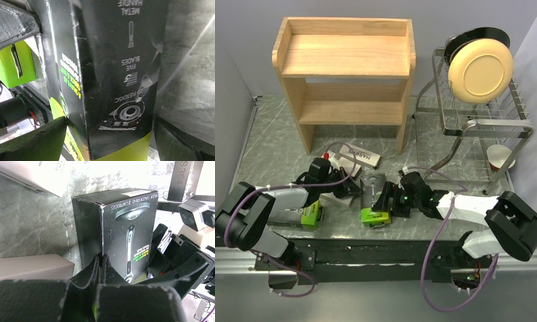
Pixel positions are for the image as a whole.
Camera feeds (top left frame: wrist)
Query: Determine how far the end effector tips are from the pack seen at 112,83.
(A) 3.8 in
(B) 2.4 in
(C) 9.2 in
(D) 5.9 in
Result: B
